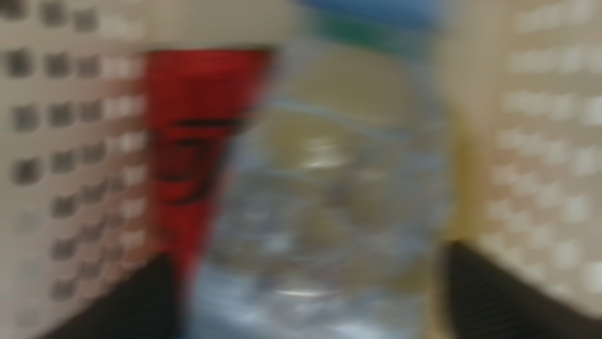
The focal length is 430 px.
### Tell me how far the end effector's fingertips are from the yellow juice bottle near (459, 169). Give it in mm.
110 mm

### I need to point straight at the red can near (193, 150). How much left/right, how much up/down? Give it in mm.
left 44 mm / up 22 mm

